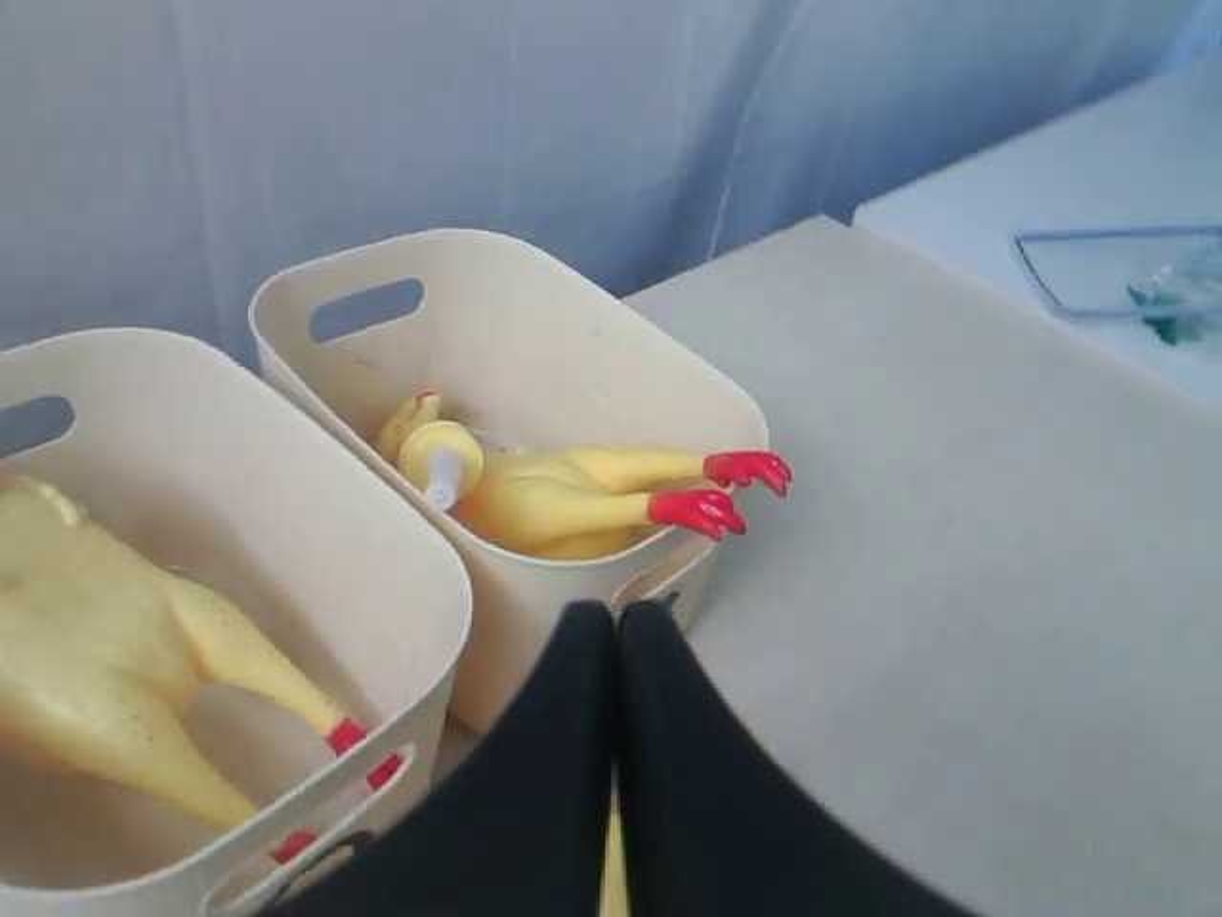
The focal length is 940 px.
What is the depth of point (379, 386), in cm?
56.7
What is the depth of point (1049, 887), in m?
0.453
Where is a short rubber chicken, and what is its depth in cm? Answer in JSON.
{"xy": [111, 640], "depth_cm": 34.9}
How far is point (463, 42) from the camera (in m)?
0.701
